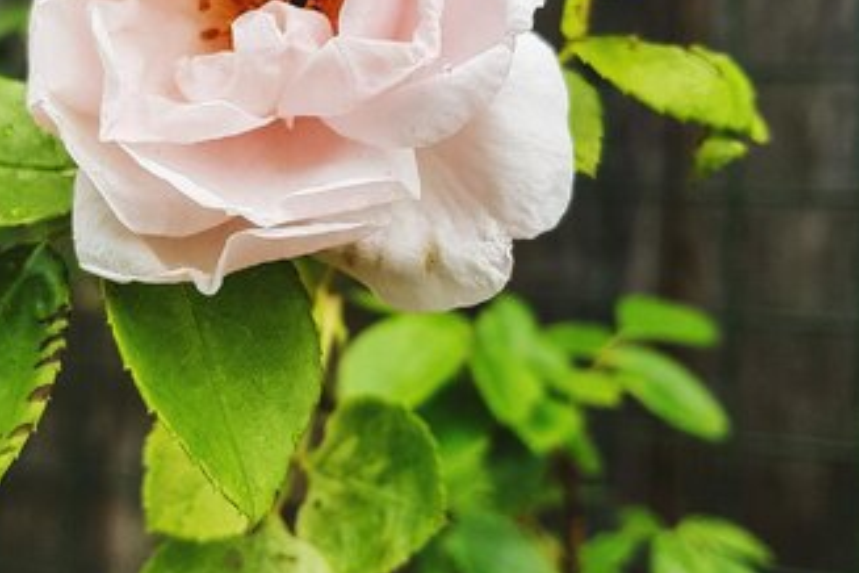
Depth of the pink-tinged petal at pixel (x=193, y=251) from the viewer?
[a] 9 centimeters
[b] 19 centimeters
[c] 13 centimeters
[b] 19 centimeters
